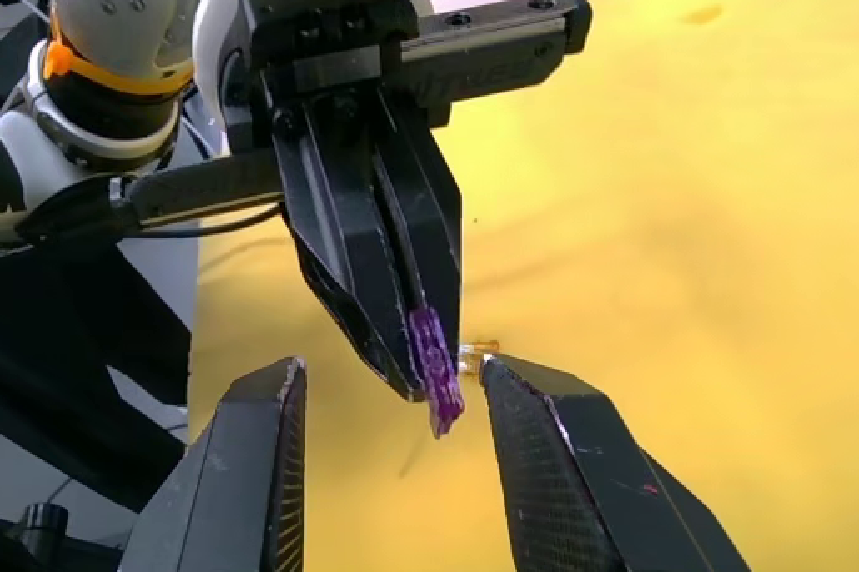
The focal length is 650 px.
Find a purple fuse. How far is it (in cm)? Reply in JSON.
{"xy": [436, 371], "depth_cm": 10.5}
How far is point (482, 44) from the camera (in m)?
0.146
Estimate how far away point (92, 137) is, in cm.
28.8
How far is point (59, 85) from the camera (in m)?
0.267
